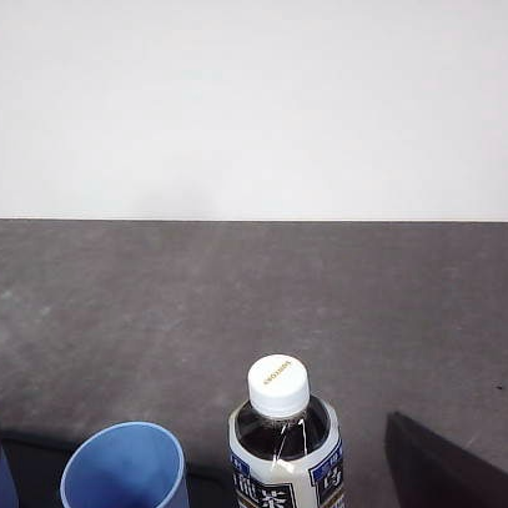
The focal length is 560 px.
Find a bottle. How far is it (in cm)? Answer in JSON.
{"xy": [286, 446], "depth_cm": 28.8}
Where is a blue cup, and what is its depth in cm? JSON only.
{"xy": [122, 483], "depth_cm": 42.1}
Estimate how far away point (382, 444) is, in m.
0.48
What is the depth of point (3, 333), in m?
0.69
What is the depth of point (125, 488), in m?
0.42
